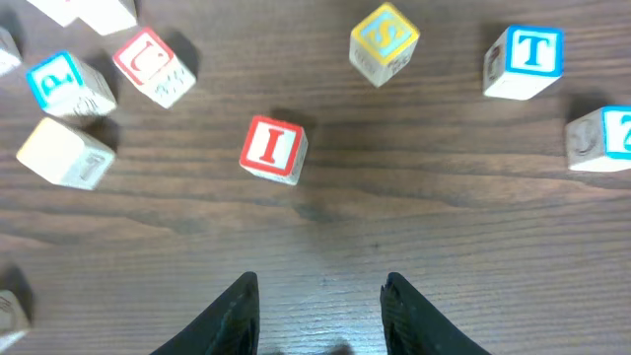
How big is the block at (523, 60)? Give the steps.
Physical span: about 4.4 cm
Opposite edges: (523, 26), (523, 100)
Span in the image = 100 - 26 = 74 px
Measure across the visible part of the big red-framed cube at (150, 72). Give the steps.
Physical span: about 3.0 cm
Opposite edges: (136, 86), (172, 52)
Span in the image = sqrt((172 - 136)^2 + (86 - 52)^2) = 50 px
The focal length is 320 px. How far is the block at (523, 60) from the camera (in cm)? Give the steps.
Distance from the camera = focal length * physical span / span in the image = 320 * 4.4 / 74 = 19.0 cm
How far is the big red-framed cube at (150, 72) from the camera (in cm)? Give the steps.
Distance from the camera = focal length * physical span / span in the image = 320 * 3.0 / 50 = 19.2 cm
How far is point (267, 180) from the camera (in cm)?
20.7
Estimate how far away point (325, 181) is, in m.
0.205
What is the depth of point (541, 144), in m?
0.200
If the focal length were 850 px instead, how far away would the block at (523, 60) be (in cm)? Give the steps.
Distance from the camera = focal length * physical span / span in the image = 850 * 4.4 / 74 = 50.5 cm
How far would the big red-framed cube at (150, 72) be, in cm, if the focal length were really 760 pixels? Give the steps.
Distance from the camera = focal length * physical span / span in the image = 760 * 3.0 / 50 = 45.6 cm
